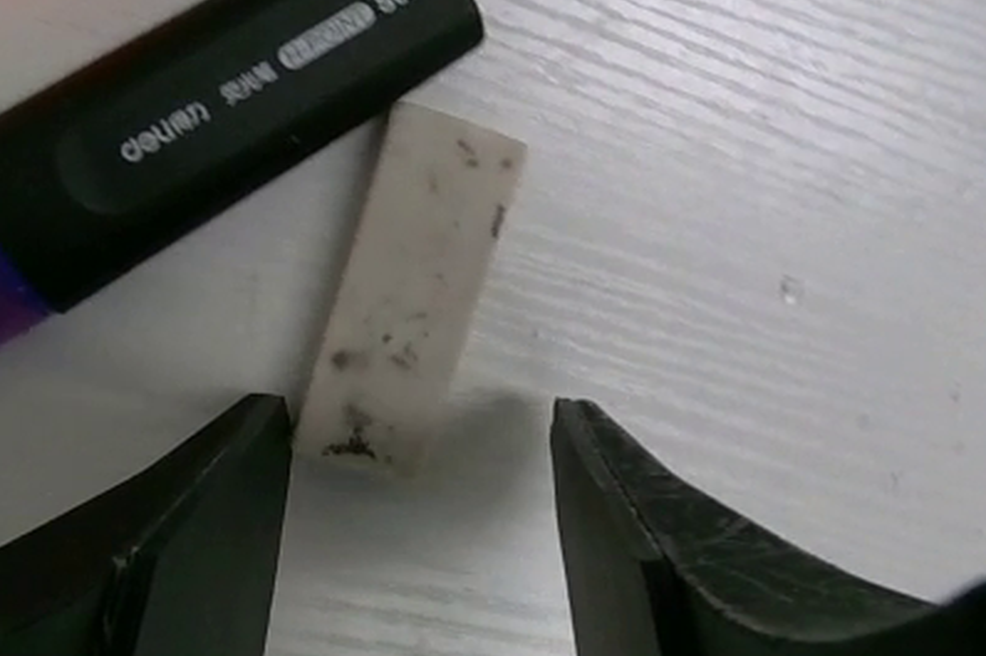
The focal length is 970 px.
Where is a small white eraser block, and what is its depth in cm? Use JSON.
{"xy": [444, 184], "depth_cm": 15.0}
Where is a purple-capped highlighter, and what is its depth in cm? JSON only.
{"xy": [70, 186], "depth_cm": 12.8}
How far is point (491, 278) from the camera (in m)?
0.15
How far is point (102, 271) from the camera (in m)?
0.13
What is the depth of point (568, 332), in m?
0.16
